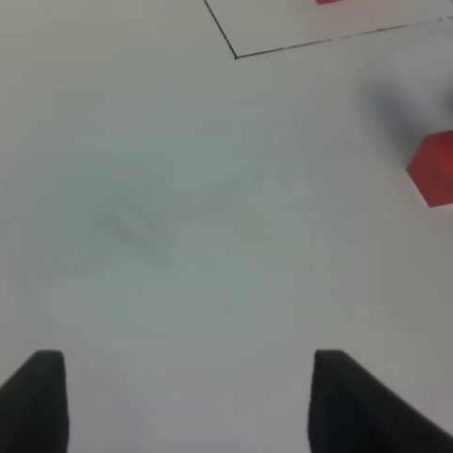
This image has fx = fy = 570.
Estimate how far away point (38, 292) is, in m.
0.388
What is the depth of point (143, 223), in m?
0.424
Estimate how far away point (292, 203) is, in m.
0.439
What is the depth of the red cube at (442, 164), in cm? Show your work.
Actual size ≈ 5.5 cm
Endpoints: (437, 133), (450, 203)
Size in the image = √((450 - 437)² + (203 - 133)²) = 71 px
Depth = focal length × actual size / size in the image = 570 × 5.5 / 71 = 44.2 cm
